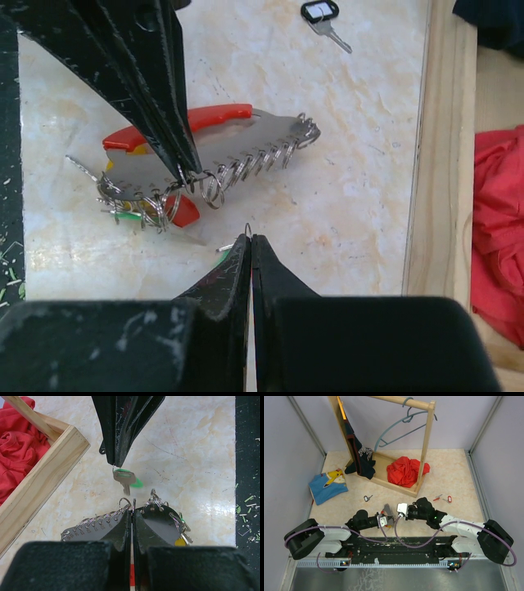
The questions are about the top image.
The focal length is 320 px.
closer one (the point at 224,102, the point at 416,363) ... The point at 416,363.
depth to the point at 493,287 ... 275 mm.
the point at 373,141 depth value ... 307 mm.
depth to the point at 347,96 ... 309 mm.
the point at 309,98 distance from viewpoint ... 292 mm.
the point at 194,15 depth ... 271 mm.
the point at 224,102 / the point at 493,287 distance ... 279 mm.
